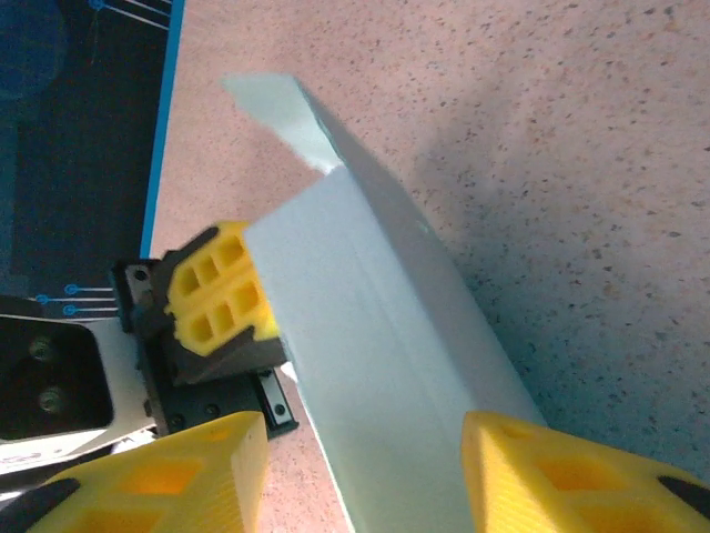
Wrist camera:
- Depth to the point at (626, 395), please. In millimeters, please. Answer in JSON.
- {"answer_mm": 175}
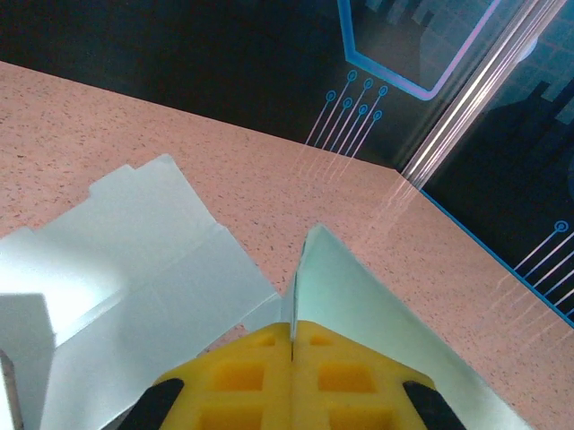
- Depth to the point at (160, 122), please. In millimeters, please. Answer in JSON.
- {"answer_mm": 387}
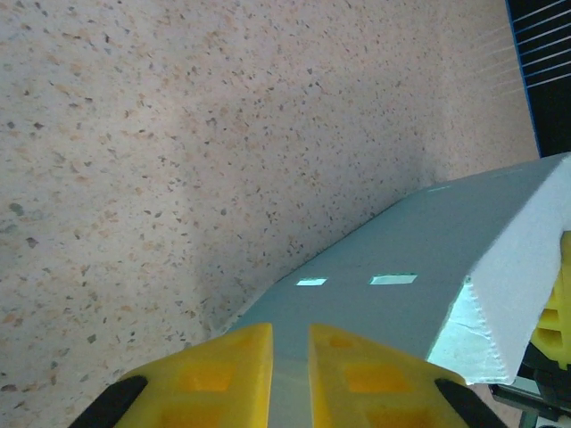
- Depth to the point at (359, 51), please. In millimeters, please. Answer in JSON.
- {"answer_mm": 254}
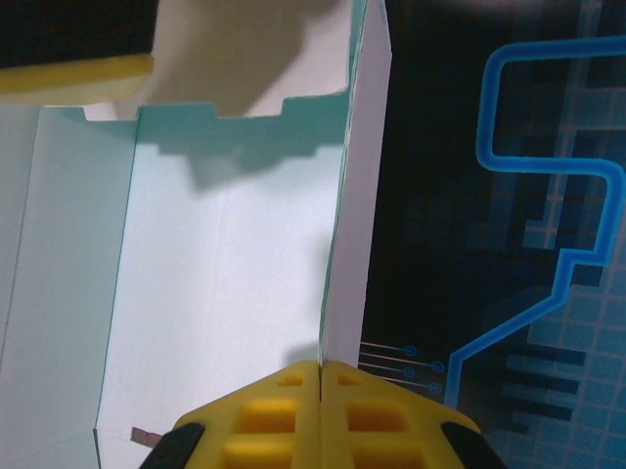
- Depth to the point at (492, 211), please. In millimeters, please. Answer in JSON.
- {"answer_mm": 451}
